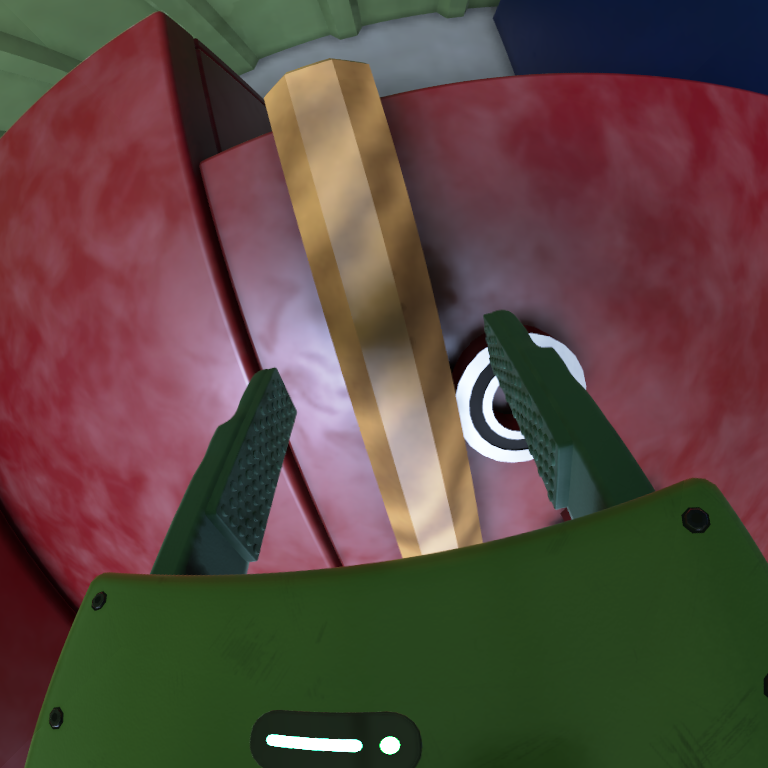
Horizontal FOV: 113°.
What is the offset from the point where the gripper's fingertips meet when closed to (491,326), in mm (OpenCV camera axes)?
(35, -9, -24)

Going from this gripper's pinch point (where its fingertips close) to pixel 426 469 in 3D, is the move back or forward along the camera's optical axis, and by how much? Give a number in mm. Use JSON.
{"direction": "forward", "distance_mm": 30}

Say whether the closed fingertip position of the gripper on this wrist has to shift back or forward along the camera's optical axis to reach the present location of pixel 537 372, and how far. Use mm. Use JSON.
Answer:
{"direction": "back", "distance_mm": 53}

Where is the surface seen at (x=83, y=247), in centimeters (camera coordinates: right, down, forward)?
(-18.6, -8.5, 18.0)

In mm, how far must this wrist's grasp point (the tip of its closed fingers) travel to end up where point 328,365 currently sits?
72

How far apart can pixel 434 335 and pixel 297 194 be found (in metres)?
0.08

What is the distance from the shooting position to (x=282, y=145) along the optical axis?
13.8 cm

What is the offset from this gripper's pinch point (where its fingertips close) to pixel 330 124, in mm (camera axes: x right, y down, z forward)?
(-21, -91, -20)

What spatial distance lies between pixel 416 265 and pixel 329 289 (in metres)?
0.04

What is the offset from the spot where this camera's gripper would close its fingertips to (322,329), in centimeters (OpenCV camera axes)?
(-3.3, -2.0, 5.8)

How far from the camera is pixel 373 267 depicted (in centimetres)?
14.6

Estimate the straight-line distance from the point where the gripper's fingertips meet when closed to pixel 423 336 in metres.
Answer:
0.02

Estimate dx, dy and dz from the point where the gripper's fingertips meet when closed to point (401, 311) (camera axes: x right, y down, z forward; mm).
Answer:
(7, -19, 5)

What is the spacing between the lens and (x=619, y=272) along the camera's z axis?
0.603ft

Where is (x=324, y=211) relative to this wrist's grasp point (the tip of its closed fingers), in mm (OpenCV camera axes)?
(-23, -57, -7)

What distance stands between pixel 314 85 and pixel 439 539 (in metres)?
0.22

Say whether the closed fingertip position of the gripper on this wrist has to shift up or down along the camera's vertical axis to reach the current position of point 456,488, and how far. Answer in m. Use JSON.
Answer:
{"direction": "down", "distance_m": 0.061}

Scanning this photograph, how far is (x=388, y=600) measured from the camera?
1.66 inches

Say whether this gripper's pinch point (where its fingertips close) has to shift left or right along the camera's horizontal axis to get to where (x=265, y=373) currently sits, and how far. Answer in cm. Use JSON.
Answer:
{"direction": "left", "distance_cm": 4.3}

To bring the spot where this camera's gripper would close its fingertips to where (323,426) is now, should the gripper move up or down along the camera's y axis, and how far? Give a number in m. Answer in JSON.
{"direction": "down", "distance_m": 0.034}
